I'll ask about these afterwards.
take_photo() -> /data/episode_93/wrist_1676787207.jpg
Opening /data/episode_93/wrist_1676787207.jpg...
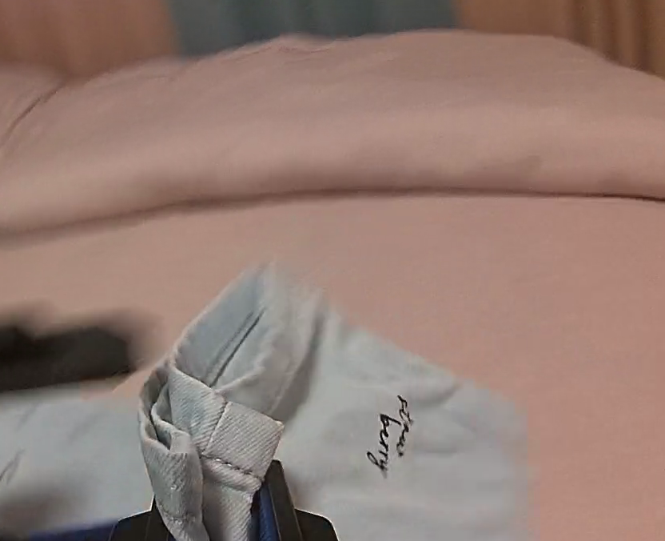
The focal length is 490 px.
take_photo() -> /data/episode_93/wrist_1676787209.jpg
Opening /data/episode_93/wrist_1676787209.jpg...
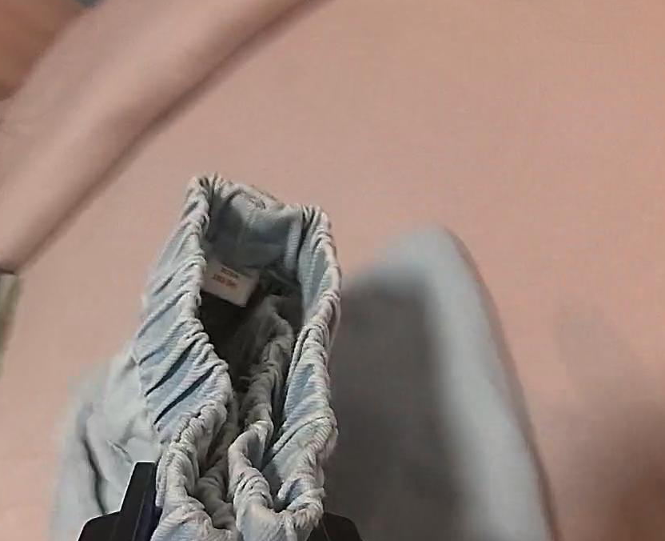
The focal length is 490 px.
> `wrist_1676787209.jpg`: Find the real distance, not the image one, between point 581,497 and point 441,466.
I'd say 4.8 centimetres.
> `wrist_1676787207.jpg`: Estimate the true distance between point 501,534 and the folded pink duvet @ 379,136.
About 42.3 centimetres apart.
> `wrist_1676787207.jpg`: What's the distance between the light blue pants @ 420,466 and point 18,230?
Just about 59.3 centimetres.
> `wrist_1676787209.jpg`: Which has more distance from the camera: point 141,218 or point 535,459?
Probably point 141,218.
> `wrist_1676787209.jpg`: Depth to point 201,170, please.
Depth: 38.7 centimetres.
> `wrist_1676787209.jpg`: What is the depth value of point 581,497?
11.9 centimetres, roughly.
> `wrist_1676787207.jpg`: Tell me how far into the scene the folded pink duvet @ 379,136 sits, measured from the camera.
About 52.7 centimetres.
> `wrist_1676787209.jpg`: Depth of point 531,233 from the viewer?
Looks like 17.9 centimetres.
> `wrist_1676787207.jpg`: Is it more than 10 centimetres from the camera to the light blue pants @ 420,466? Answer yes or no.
yes
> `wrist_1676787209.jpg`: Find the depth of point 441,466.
Depth: 14.7 centimetres.
